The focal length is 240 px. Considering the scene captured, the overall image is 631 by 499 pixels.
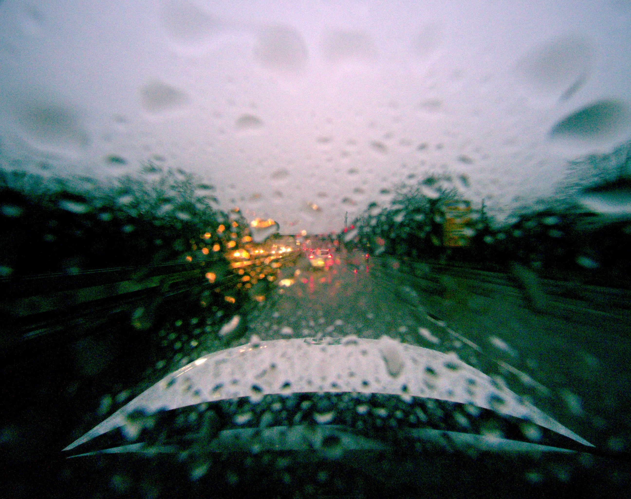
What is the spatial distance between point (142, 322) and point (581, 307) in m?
9.36

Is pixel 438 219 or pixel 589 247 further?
pixel 438 219

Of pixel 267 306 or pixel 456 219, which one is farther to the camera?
pixel 456 219

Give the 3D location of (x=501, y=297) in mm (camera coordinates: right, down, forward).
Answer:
(15293, 4091, 19839)

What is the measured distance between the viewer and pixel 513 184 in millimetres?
19336

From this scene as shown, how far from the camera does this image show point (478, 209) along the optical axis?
20944 mm

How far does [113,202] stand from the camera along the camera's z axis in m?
23.0

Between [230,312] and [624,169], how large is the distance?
62.6 metres

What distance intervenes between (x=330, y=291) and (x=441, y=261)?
11.9m

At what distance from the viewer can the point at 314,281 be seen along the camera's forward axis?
644 inches

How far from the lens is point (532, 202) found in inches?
733

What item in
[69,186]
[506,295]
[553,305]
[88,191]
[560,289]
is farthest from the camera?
[88,191]

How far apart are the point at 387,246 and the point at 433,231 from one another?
27565 millimetres

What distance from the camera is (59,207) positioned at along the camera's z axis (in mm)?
18811

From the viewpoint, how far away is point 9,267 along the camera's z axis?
598 inches

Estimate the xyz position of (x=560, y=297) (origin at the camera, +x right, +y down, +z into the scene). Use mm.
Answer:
(7165, 1451, 7038)

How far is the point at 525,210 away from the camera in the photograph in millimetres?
20279

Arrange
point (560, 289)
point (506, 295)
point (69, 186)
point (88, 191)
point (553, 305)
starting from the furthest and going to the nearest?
point (88, 191)
point (69, 186)
point (506, 295)
point (560, 289)
point (553, 305)

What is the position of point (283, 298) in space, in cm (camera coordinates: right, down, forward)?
(-112, 152, 726)

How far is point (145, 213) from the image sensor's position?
28497 millimetres

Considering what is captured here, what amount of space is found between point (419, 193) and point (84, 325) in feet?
77.7

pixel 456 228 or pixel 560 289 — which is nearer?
pixel 560 289

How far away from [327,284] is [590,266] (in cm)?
1586
